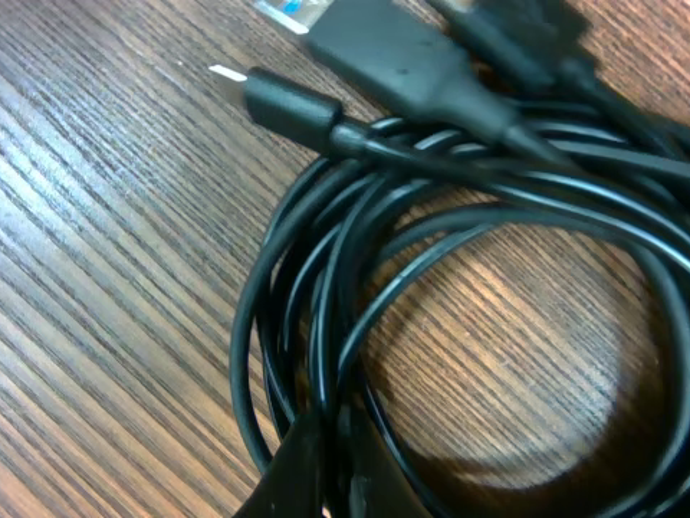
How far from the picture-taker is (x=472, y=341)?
10.0 cm

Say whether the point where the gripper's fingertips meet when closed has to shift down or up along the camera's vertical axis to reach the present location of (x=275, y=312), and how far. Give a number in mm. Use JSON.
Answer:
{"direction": "up", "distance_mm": 23}

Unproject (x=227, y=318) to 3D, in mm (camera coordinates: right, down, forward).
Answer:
(-28, 14, 112)

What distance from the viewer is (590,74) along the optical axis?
0.260 feet

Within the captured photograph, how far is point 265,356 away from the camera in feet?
0.338

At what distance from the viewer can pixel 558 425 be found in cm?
10.0

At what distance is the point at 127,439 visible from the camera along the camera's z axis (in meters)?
0.126

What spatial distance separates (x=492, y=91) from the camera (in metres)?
0.086

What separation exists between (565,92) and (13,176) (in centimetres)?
12.7

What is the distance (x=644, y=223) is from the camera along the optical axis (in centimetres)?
7.9

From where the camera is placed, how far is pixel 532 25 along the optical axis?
80 millimetres

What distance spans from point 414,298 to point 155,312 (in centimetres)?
6.4

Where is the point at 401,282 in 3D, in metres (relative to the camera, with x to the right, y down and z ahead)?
(0.011, 0.005, 0.094)

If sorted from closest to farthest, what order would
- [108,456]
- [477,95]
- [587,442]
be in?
[477,95] → [587,442] → [108,456]

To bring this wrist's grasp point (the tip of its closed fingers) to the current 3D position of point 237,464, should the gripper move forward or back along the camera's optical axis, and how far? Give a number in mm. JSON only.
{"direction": "forward", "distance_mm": 25}

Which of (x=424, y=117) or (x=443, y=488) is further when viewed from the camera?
(x=443, y=488)

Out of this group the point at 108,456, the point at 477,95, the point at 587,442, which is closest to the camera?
the point at 477,95

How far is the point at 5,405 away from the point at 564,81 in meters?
0.164

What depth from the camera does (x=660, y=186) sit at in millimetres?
82

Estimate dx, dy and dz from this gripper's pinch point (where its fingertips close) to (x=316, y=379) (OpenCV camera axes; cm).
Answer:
(-0.4, -1.0, 0.0)

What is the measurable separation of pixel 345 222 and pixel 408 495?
0.163 ft

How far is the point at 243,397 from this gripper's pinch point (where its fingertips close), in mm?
25

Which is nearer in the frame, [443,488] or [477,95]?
[477,95]

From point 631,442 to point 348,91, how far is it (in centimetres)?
9.3

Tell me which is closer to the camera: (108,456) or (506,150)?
(506,150)

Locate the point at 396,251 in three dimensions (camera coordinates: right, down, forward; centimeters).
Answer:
(1.0, -0.2, 9.5)

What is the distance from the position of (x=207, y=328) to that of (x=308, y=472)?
0.187 feet
